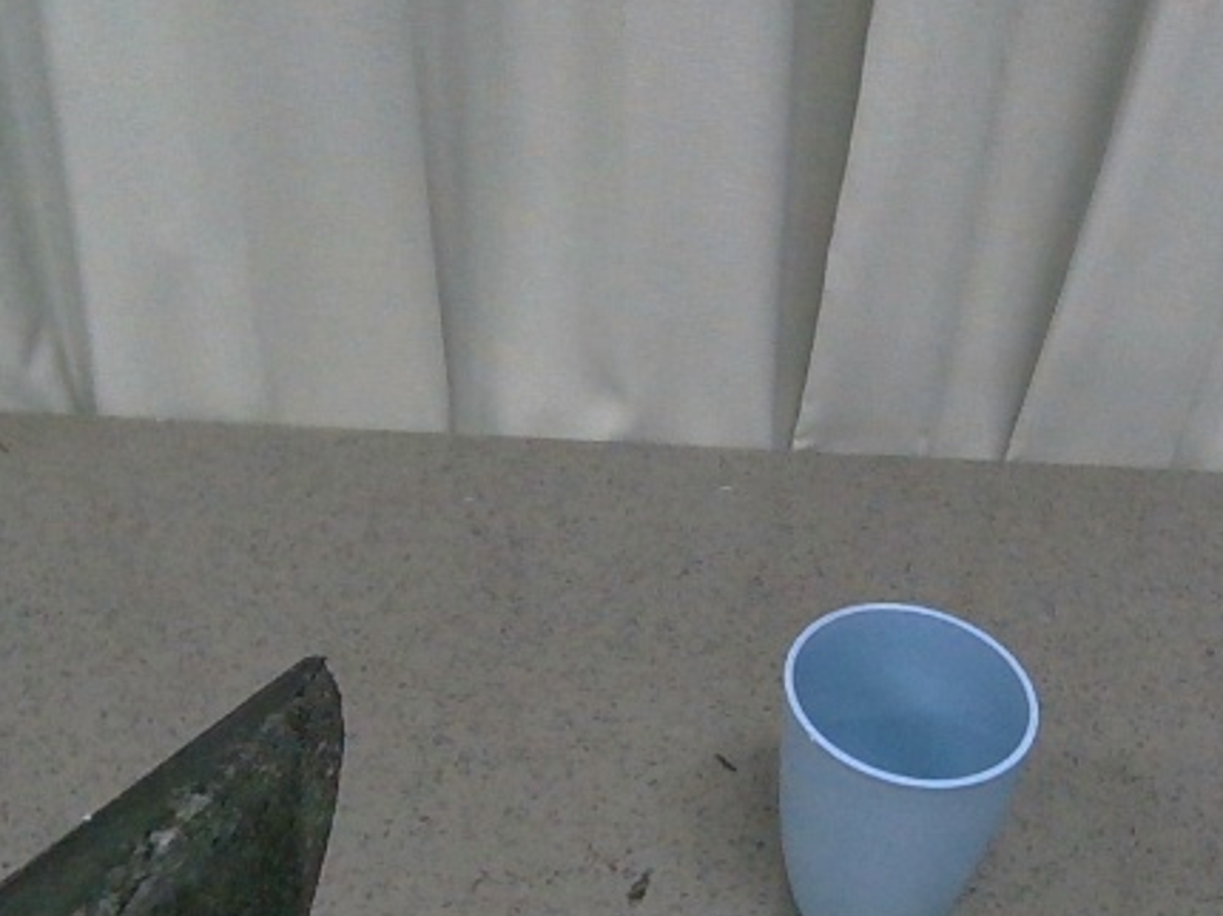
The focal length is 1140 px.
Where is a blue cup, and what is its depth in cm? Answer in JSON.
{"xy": [914, 709], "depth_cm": 40.0}
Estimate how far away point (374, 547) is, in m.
0.565
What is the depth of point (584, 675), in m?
0.498
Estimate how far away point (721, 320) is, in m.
0.622
